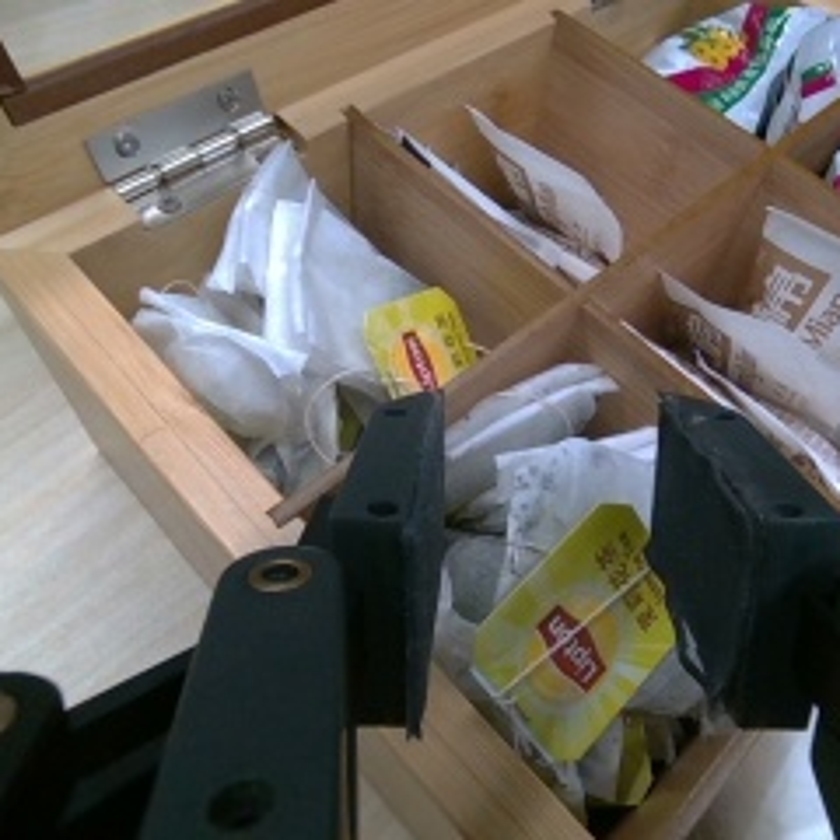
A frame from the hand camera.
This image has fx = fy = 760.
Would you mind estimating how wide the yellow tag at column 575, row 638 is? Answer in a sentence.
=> The width across the yellow tag at column 575, row 638 works out to 2.7 centimeters.
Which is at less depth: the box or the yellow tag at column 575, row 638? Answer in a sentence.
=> Between the yellow tag at column 575, row 638 and the box, the nearer to the camera turns out to be the yellow tag.
